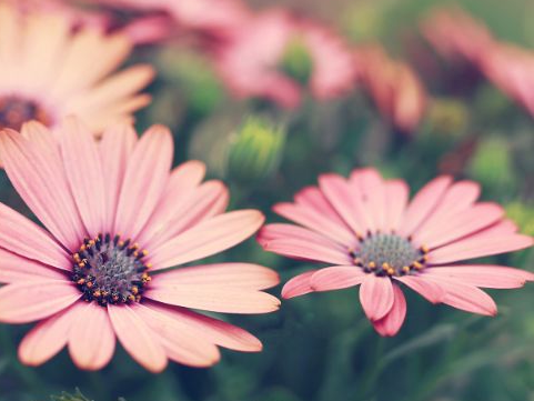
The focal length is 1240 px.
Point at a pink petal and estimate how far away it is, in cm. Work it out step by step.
Pixel: (212, 297)
Opposite edges: (145, 290), (279, 304)
Apparent size = √((279 − 145)² + (304 − 290)²) = 135 px
Real size ≈ 2.4 cm
Depth = focal length × real size ÷ apparent size = 1240 × 2.4 ÷ 135 = 22.0 cm
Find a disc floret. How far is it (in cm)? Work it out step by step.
Pixel: (110, 270)
Opposite edges: (72, 258), (149, 281)
Apparent size = √((149 − 72)² + (281 − 258)²) = 80 px
Real size ≈ 1.5 cm
Depth = focal length × real size ÷ apparent size = 1240 × 1.5 ÷ 80 = 23.2 cm
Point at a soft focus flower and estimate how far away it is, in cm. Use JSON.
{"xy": [112, 250], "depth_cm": 23.6}
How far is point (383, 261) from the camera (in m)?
0.229
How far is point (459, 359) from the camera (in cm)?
26.2
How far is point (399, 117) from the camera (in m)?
0.289
